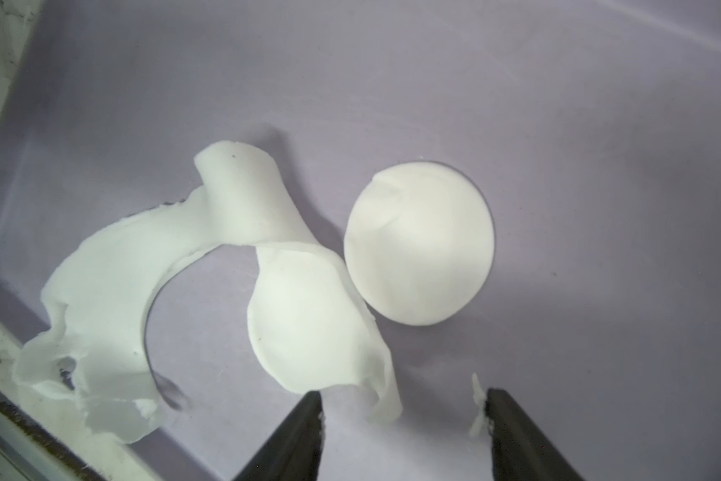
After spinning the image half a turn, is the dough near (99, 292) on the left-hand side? No
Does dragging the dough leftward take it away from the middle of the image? Yes
